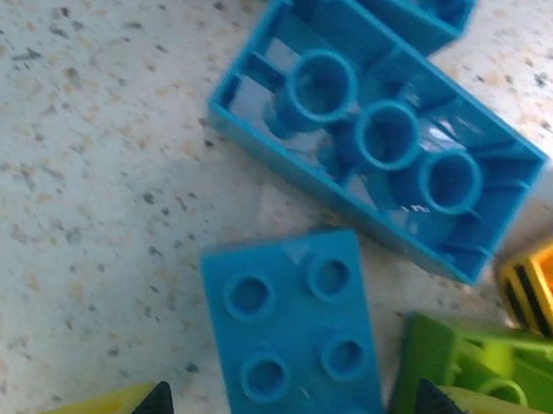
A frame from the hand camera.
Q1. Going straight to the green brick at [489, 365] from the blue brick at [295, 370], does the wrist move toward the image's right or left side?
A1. right

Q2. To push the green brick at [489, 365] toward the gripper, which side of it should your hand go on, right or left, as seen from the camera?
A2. right

